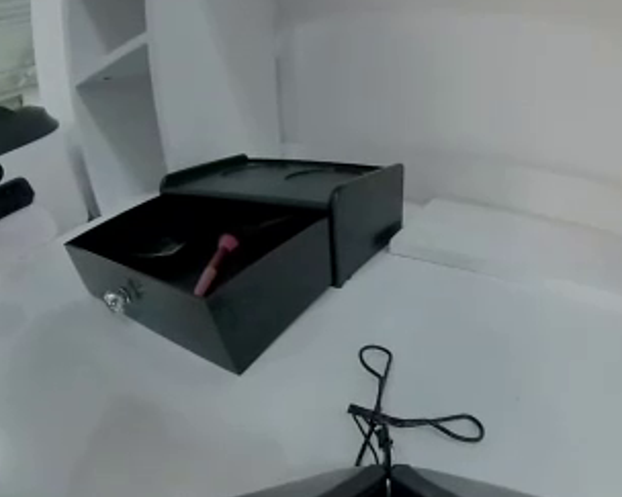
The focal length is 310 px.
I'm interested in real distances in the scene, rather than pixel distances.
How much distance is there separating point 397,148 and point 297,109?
0.191 metres

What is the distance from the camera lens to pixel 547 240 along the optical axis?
0.961 feet

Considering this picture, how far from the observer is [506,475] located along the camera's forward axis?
3.75 inches

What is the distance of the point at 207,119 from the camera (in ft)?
1.462

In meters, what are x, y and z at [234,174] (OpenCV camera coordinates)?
(-0.092, -0.088, 0.385)

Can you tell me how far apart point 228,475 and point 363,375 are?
0.091 m

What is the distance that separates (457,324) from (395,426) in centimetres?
9.8

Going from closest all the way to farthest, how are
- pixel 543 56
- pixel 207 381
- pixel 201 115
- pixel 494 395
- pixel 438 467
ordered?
pixel 438 467, pixel 494 395, pixel 207 381, pixel 543 56, pixel 201 115

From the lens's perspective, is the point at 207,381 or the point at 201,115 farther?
the point at 201,115

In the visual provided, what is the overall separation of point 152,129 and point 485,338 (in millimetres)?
714

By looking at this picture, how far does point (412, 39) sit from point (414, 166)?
185 mm

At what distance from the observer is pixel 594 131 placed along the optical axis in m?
0.299

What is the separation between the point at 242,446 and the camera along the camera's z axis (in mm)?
136

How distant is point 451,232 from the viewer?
12.60 inches

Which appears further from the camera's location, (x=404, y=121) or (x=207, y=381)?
(x=404, y=121)

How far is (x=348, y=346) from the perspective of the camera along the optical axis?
0.193 meters

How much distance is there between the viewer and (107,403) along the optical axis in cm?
17.3

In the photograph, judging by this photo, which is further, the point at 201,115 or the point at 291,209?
the point at 201,115

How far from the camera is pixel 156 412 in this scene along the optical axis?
163mm

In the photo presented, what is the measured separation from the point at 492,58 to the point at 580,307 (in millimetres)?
345

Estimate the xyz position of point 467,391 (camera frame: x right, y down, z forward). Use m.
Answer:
(0.085, 0.078, 0.144)

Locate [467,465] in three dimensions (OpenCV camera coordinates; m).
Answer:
(0.068, 0.098, 0.105)

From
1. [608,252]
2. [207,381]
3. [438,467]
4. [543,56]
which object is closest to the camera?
[438,467]
